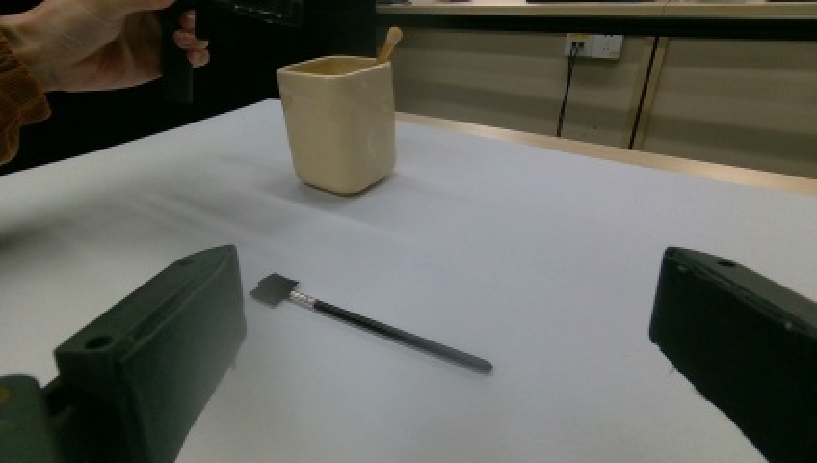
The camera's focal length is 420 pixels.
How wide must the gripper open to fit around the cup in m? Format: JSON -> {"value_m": 0.096}
